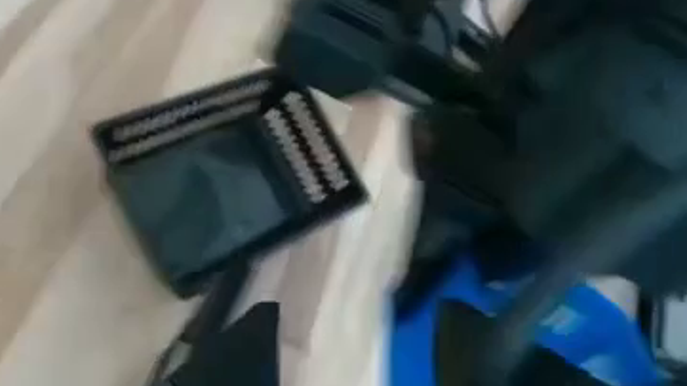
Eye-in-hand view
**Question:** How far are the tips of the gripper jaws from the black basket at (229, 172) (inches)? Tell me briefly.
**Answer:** The gap from the gripper tips to the black basket at (229, 172) is around 13.3 in.

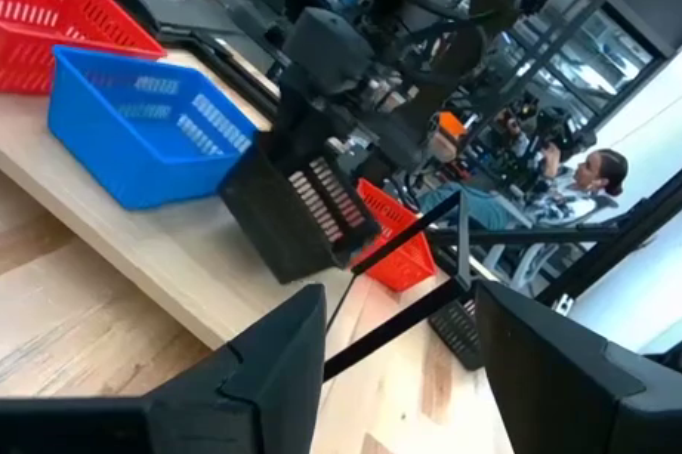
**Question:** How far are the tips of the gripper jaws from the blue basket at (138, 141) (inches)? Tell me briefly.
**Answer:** The gap from the gripper tips to the blue basket at (138, 141) is around 9.8 in.

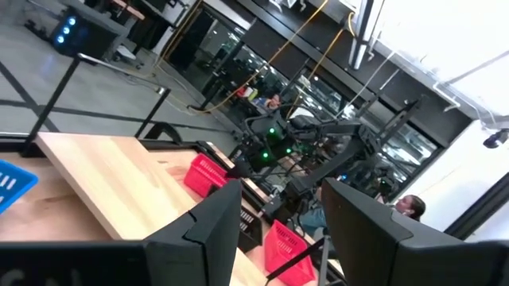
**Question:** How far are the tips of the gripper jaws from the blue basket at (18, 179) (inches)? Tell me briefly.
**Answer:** The gap from the gripper tips to the blue basket at (18, 179) is around 13.2 in.

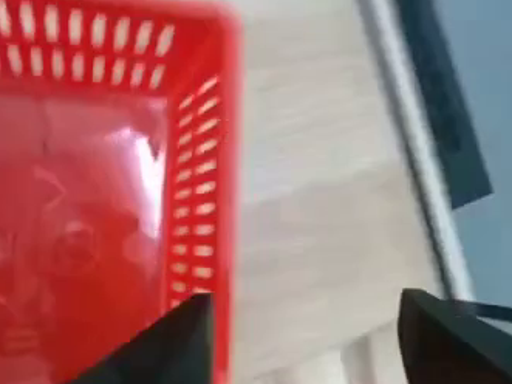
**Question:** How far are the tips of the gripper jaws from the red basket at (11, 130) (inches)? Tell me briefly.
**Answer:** The gap from the gripper tips to the red basket at (11, 130) is around 5.9 in.

